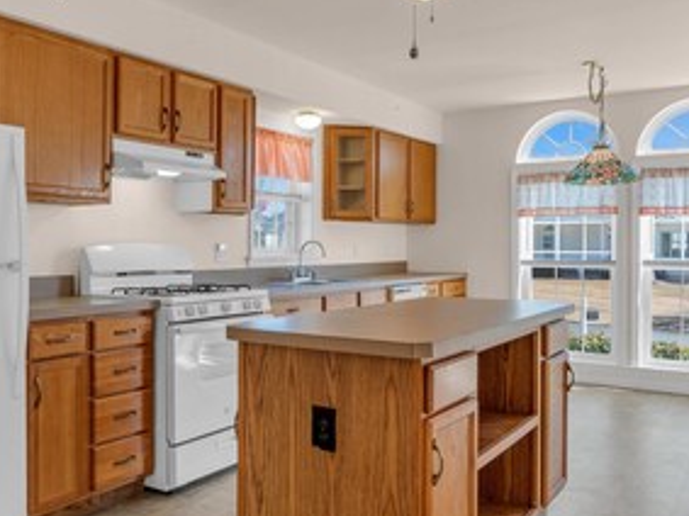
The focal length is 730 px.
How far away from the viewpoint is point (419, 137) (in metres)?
6.88

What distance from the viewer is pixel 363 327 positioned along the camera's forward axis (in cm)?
232

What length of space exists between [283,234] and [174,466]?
97.8 inches

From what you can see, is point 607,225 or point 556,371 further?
point 607,225

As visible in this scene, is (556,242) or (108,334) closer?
(108,334)

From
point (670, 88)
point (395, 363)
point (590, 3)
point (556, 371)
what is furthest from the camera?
point (670, 88)

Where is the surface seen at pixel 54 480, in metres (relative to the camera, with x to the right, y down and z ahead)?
(-1.25, 0.96, 3.09)

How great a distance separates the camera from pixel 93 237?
4035 millimetres

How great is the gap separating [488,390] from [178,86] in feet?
7.85

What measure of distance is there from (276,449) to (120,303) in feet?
4.93

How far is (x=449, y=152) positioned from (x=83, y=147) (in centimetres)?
440

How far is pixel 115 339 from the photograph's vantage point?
338 cm

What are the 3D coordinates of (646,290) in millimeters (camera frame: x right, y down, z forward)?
(2533, 276, 6358)

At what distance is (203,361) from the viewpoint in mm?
3702

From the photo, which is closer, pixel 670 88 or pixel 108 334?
pixel 108 334

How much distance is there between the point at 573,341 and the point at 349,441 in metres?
4.98

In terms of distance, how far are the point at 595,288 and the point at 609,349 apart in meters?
0.54

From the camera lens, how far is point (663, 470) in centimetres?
409

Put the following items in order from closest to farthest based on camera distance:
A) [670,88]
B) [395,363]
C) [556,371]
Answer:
[395,363] → [556,371] → [670,88]

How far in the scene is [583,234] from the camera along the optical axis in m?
6.62

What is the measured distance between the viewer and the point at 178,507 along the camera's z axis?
343cm

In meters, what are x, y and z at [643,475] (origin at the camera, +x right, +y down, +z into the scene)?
(1.58, 1.15, 3.99)

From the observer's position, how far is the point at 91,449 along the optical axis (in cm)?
325
